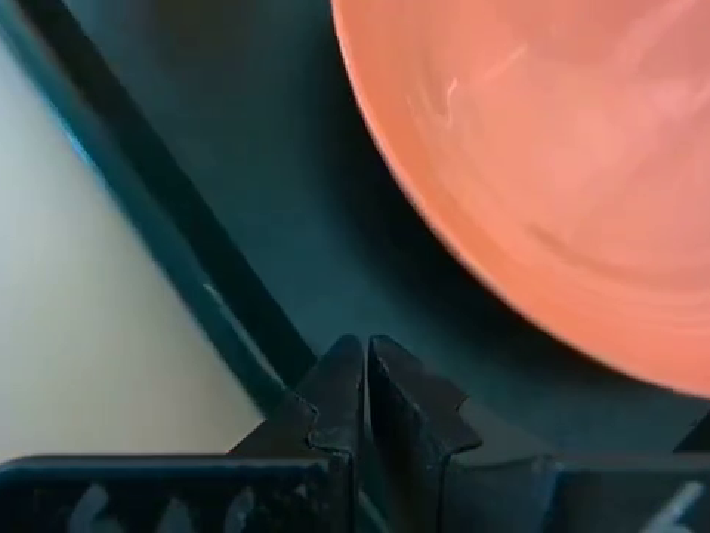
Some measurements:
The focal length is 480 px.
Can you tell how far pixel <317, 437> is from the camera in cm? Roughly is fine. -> ~6 cm.
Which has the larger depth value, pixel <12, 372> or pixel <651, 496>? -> Pixel <12, 372>.
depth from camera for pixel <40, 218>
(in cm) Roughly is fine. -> ~16 cm.
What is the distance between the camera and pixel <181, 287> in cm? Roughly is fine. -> ~16 cm.
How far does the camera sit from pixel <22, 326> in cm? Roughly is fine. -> ~15 cm.
